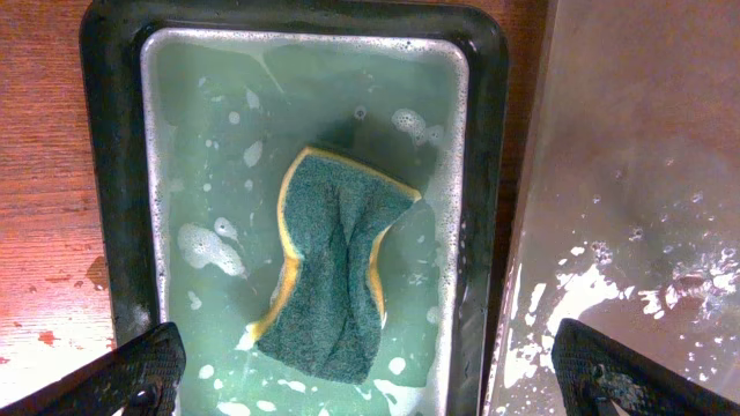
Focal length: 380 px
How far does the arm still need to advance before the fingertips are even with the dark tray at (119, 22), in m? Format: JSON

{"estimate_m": 0.116}

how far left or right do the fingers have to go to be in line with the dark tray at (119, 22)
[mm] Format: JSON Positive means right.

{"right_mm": -114}

